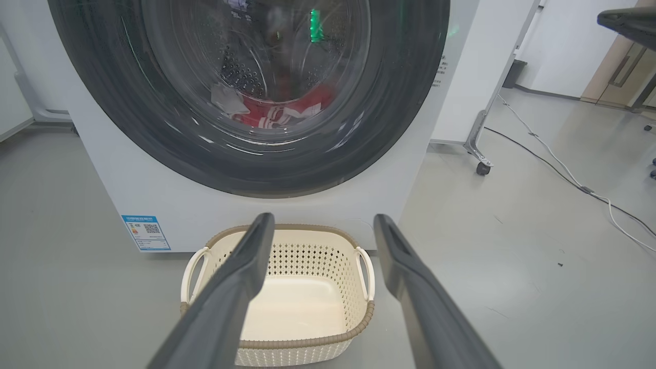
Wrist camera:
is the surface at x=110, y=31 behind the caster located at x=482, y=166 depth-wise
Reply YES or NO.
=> NO
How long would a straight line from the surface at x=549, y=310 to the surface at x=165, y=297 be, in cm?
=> 88.3
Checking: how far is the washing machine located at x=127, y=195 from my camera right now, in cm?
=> 45.4
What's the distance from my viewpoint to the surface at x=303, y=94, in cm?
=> 42.5
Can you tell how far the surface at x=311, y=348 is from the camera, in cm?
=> 36.6
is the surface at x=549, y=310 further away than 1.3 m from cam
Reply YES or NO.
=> NO
